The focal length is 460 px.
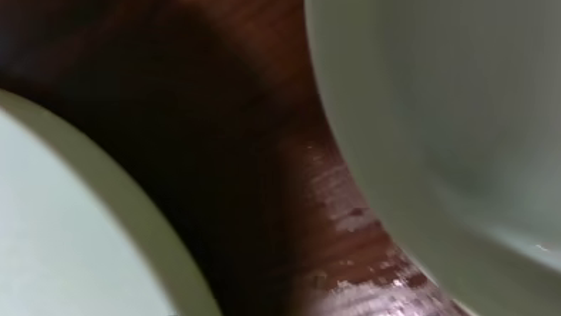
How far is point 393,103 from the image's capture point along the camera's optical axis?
12.4cm

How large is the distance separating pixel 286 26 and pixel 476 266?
8.4 centimetres

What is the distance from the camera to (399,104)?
12.4 centimetres

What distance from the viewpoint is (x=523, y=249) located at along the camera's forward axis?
0.118 metres

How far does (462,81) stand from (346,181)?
0.137ft

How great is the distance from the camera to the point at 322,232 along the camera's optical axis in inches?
5.58

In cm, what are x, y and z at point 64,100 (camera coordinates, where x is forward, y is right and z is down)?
(16.8, -7.7, -2.0)

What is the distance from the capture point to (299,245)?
145mm

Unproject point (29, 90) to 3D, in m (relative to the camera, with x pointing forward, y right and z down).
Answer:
(0.174, -0.092, -0.024)

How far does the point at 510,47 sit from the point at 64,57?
0.141 metres

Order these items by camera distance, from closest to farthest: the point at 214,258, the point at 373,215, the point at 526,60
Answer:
1. the point at 526,60
2. the point at 373,215
3. the point at 214,258

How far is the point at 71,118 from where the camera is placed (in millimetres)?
169

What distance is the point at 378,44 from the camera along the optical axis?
0.123 meters

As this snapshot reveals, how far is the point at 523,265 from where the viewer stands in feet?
0.388

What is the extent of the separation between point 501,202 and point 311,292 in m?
0.064

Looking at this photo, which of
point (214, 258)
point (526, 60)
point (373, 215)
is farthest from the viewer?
point (214, 258)

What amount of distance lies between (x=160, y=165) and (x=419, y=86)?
89 millimetres

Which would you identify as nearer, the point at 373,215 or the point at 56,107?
the point at 373,215

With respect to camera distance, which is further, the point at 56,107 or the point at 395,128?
the point at 56,107

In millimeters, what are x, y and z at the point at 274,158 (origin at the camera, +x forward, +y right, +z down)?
(143, -2, 0)

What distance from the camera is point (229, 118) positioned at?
14.6cm

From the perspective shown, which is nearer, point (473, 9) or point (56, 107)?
point (473, 9)

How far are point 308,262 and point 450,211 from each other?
1.87 inches
